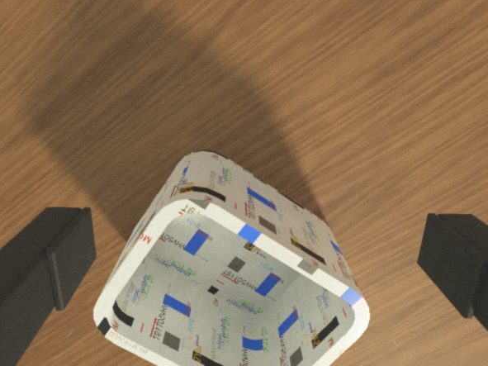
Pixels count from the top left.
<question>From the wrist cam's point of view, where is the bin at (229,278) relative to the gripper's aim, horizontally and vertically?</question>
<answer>left 0.8 cm / down 8.4 cm</answer>
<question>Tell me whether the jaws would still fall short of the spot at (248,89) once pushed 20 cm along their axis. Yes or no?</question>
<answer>no</answer>
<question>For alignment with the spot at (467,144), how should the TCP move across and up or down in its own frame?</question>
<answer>right 12.2 cm / up 0.5 cm</answer>
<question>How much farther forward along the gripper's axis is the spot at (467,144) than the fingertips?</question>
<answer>approx. 9.1 cm</answer>
